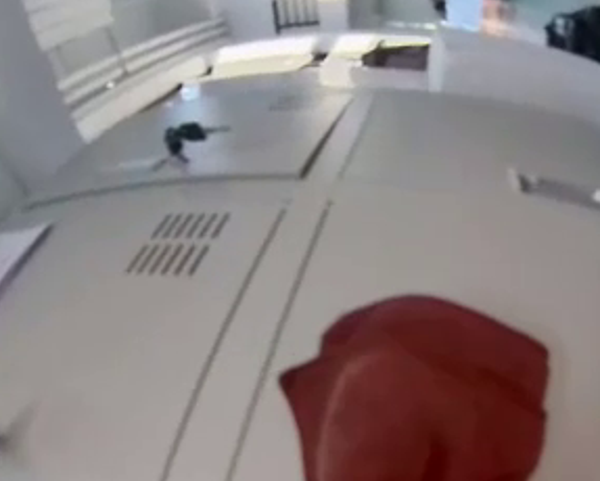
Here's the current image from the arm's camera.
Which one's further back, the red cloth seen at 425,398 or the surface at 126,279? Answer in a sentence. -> From the camera's viewpoint, the farther of the red cloth seen at 425,398 and the surface at 126,279 is the surface at 126,279.
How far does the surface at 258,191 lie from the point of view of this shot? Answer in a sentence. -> Seen from the camera, the surface at 258,191 lies at a depth of 27.1 centimetres.
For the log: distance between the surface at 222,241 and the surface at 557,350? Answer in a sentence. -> As the crow flies, the surface at 222,241 to the surface at 557,350 is 21.6 centimetres.
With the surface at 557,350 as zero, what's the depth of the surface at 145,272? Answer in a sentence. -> Relative to the camera, the surface at 145,272 is deeper than the surface at 557,350 by 9.8 centimetres.
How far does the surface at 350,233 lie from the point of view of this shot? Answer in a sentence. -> The image puts the surface at 350,233 at a depth of 21.0 centimetres.
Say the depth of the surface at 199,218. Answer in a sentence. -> The distance between the lens and the surface at 199,218 is 25.5 centimetres.
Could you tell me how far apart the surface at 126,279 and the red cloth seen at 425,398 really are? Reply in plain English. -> Straight-line distance, the surface at 126,279 to the red cloth seen at 425,398: 21.0 centimetres.
